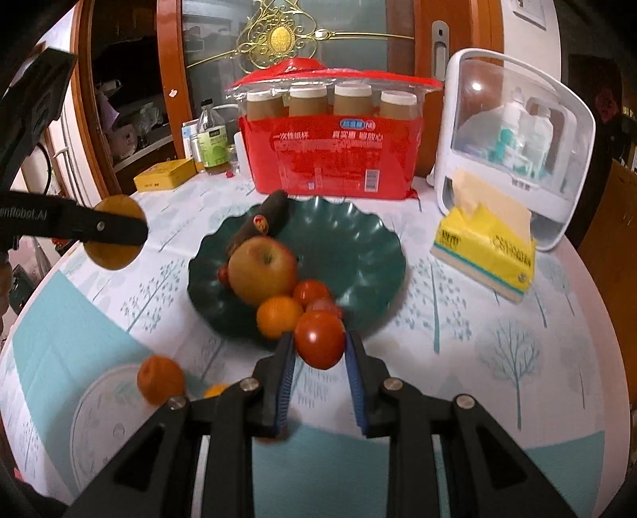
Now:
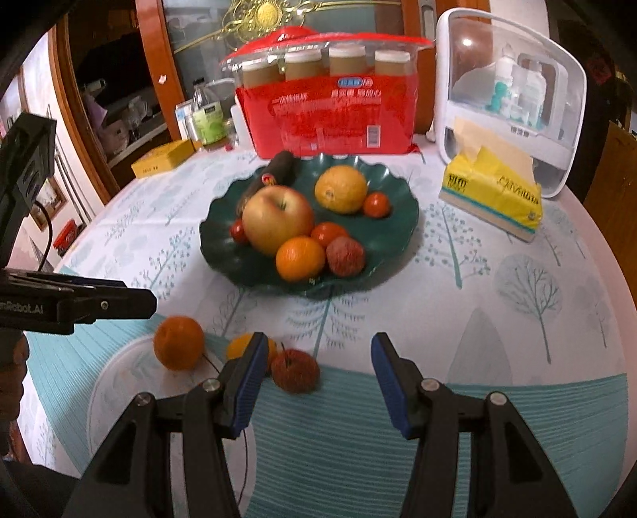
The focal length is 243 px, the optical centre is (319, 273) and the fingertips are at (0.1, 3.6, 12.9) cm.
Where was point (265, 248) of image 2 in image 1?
[248, 299]
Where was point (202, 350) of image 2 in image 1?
[181, 391]
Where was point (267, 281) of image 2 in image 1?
[247, 335]
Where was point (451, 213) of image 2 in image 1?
[440, 270]
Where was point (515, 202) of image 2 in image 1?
[506, 263]
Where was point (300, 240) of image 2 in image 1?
[281, 299]
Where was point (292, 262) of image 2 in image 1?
[271, 321]
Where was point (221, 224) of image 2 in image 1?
[210, 263]
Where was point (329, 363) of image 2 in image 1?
[298, 419]
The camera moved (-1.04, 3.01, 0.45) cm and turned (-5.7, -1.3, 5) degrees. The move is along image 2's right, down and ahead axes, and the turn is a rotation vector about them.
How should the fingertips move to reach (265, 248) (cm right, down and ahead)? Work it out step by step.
Same point in image 1: (248, 299)
Lens distortion: too large to triangulate
Depth by eye ≈ 20.4 cm
Right of the camera = (x − centre x) × depth / focal length = (265 − 319) × 20.4 / 243 = -4.5 cm
Down from the camera = (y − centre y) × depth / focal length = (248 − 273) × 20.4 / 243 = -2.1 cm
Offset = (right, down, depth) − fingertips = (-4.5, -2.1, 20.4) − (0.1, 3.6, 12.9) = (-4.6, -5.7, 7.5) cm
Is that point where the fingertips would close? no
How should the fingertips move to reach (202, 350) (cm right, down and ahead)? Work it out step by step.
Same point in image 1: (181, 391)
Lens distortion: too large to triangulate
Depth by eye ≈ 16.9 cm
Right of the camera ≈ -9.2 cm
Down from the camera ≈ 6.0 cm
Offset = (right, down, depth) − fingertips = (-9.2, 6.0, 16.9) − (0.1, 3.6, 12.9) = (-9.3, 2.4, 4.0) cm
Is that point where the fingertips would close? no
